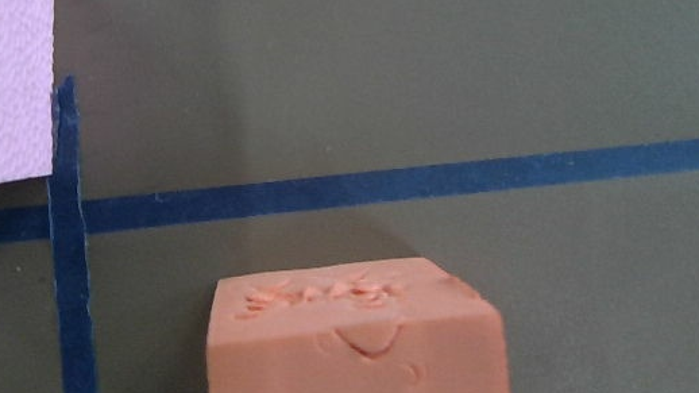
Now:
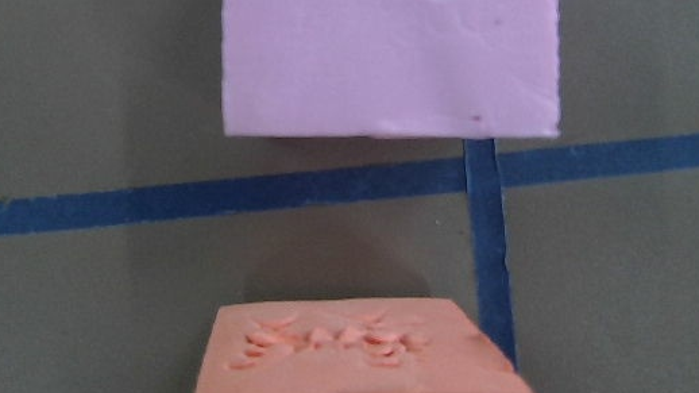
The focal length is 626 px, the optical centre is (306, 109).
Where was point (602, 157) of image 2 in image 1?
[189, 204]
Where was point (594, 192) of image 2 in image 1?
[181, 238]
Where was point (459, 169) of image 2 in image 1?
[43, 216]
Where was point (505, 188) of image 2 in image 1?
[92, 234]
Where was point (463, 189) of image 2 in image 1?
[47, 236]
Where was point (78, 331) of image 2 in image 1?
out of view
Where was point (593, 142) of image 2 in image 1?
[180, 189]
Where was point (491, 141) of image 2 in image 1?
[73, 188]
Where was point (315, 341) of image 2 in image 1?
moved
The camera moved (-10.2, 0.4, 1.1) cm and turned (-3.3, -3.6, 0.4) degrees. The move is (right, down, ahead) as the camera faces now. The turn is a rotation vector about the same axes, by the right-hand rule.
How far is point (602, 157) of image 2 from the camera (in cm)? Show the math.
Match in image 1: (189, 204)
Lens distortion: small
Without the rotation = (189, 204) rotated by (3.3, 3.6, -0.4) degrees = (230, 167)
Shift in x = 230 - 602 = -372 px
Pixels from centre = 230 - 306 = -76 px
Depth = (focal length * move right - pixels from centre * move ahead) / shift = (626 * (-10.2) - (-76) * 1.1) / (-372) = (-6385.2 - (-83.6)) / (-372) = -6301.6 / (-372) = 16.9 cm
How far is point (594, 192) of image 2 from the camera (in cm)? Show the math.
Match in image 1: (181, 238)
Lens distortion: small
Without the rotation = (181, 238) rotated by (3.3, 3.6, -0.4) degrees = (223, 200)
Shift in x = 223 - 594 = -371 px
Pixels from centre = 223 - 306 = -83 px
Depth = (focal length * move right - pixels from centre * move ahead) / shift = (626 * (-10.2) - (-83) * 1.1) / (-371) = (-6385.2 - (-91.3)) / (-371) = -6293.9 / (-371) = 17.0 cm
